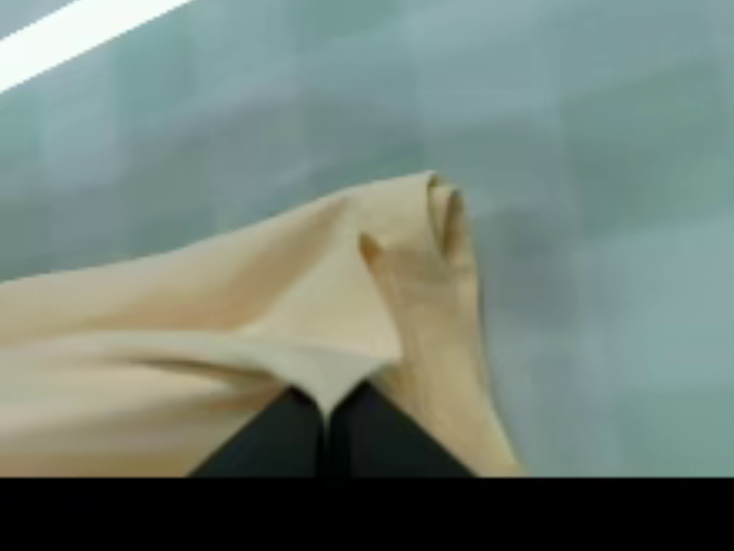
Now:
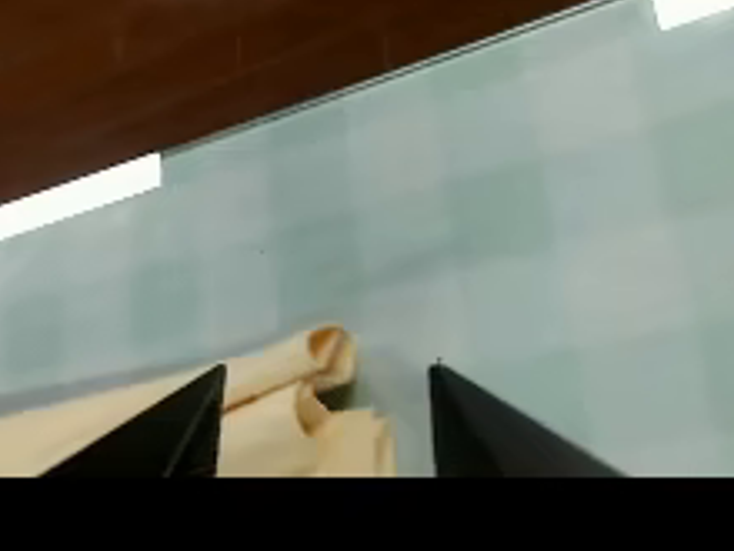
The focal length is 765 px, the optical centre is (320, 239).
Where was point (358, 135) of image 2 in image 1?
out of view
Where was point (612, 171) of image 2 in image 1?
out of view
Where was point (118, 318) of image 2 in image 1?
[90, 104]
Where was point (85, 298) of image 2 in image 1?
[50, 84]
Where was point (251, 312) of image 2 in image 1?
[247, 76]
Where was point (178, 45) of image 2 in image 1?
out of view
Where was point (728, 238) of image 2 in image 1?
out of view
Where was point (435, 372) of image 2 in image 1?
on the gripper
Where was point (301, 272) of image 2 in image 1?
[306, 15]
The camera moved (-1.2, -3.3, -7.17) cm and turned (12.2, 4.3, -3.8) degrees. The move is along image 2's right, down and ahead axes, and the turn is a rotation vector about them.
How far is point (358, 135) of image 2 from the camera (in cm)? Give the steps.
Match in image 1: out of view, so can't triangulate
Depth: about 32.8 cm
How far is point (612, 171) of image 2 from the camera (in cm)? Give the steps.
Match in image 1: out of view, so can't triangulate
Depth: about 27.9 cm
